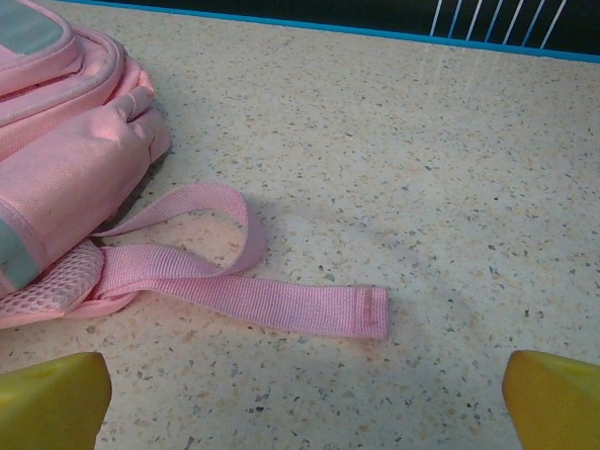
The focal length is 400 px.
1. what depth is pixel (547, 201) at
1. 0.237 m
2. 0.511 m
1. 0.237 m
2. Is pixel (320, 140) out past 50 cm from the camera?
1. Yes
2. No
2. No
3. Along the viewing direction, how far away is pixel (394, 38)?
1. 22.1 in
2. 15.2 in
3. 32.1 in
2. 15.2 in
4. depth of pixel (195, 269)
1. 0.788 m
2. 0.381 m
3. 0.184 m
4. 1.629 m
3. 0.184 m
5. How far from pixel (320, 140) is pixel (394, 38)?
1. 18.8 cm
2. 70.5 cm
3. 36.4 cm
1. 18.8 cm
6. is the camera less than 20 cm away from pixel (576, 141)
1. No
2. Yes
1. No
